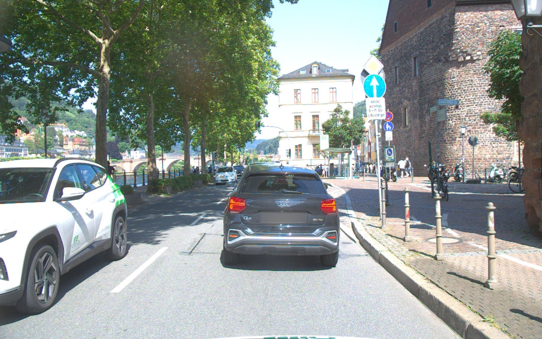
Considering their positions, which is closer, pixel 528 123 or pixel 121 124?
pixel 528 123

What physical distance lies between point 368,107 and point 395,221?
8.54 ft

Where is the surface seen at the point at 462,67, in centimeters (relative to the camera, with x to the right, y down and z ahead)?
(1608, -814, 3925)

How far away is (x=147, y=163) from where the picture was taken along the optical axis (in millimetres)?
27212

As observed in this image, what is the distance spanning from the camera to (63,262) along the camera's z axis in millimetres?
5451

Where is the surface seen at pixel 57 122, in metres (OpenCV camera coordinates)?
(-10.92, -2.13, 22.79)

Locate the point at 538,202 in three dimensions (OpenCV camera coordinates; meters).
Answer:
(4.38, 0.58, 7.60)

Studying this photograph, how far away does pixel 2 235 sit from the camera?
15.8ft

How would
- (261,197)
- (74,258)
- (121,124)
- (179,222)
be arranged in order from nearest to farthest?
(74,258) → (261,197) → (179,222) → (121,124)

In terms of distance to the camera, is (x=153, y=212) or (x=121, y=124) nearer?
(x=153, y=212)

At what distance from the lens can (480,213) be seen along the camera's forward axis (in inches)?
454

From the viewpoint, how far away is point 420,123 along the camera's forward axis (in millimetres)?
45239

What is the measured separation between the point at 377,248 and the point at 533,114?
134 inches

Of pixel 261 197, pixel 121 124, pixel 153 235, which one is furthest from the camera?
pixel 121 124

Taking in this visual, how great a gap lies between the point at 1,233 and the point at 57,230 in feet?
1.87

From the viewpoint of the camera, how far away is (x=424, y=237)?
8255mm

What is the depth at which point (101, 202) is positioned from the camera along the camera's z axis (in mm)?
6861

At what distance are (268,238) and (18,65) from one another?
712 inches

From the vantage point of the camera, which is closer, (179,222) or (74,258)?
(74,258)

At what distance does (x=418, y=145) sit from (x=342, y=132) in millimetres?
8770

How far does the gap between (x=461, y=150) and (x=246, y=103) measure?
19.5 meters

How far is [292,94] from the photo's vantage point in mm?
69109

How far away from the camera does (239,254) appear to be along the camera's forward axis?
6.45 meters
